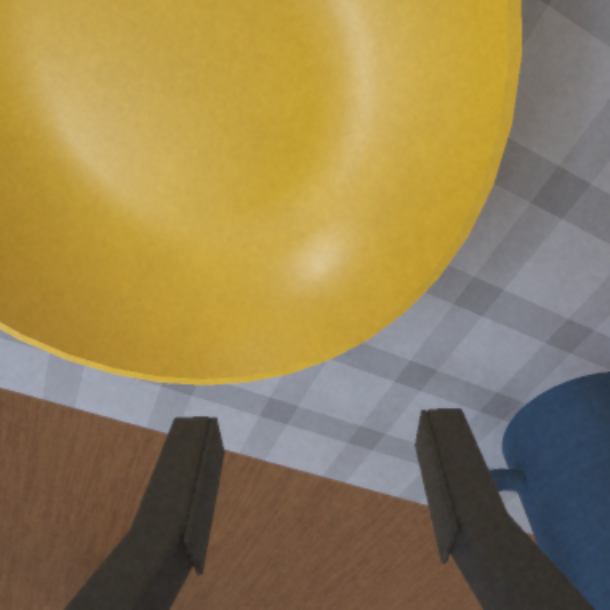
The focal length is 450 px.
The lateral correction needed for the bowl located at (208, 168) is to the left.
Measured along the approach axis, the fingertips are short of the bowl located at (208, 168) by 0.07 metres.
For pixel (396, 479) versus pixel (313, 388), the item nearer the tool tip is pixel (313, 388).
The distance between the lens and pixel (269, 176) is 0.15 metres.
